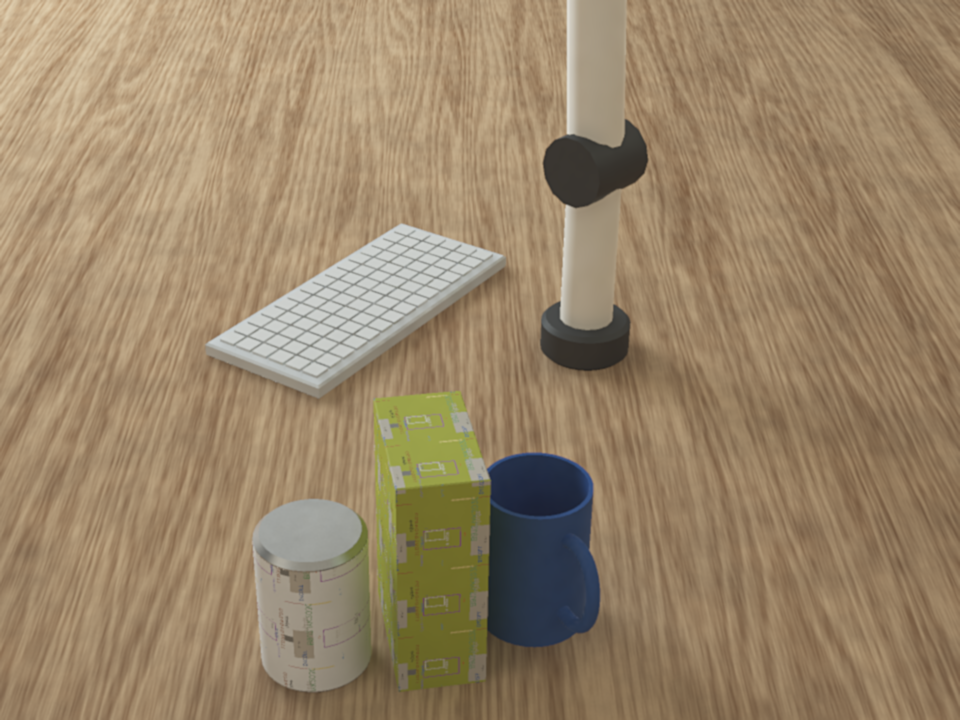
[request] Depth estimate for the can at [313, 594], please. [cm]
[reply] 94.5 centimetres
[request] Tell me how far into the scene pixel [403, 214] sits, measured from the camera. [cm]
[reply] 161.7 centimetres
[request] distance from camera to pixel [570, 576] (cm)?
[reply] 101.3 centimetres
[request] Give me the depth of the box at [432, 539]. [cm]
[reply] 93.4 centimetres
